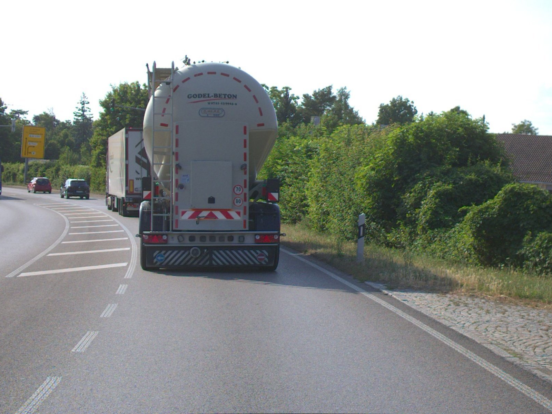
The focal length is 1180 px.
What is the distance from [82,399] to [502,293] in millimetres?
10077

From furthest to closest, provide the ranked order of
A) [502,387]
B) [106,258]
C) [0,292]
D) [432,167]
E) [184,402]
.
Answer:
[432,167], [106,258], [0,292], [502,387], [184,402]

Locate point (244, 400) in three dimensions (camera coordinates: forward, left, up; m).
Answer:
(8.55, 0.23, -1.39)

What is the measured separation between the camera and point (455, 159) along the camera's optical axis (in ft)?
98.2

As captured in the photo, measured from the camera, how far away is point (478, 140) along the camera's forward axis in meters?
30.3

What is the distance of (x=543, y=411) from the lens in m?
8.30

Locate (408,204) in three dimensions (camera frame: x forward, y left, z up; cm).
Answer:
(2950, -332, 6)

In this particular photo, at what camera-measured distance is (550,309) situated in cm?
1609

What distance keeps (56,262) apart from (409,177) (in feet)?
32.5

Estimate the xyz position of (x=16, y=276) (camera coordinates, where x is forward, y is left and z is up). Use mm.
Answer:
(19566, 4289, -1149)

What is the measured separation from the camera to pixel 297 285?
61.5 feet

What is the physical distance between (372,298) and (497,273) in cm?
448

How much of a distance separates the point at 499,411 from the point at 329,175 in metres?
30.8

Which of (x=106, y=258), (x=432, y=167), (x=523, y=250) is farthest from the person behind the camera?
(x=432, y=167)

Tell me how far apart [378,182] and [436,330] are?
16.9m

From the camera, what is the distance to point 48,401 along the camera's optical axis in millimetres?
8383

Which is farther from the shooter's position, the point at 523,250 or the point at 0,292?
the point at 523,250

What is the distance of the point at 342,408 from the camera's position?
8.38 meters

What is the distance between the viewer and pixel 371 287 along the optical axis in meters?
18.6

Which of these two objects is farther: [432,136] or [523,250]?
[432,136]

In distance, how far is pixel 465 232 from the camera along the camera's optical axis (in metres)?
26.9

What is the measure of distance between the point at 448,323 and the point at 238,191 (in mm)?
7471

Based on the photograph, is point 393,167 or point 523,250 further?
point 393,167
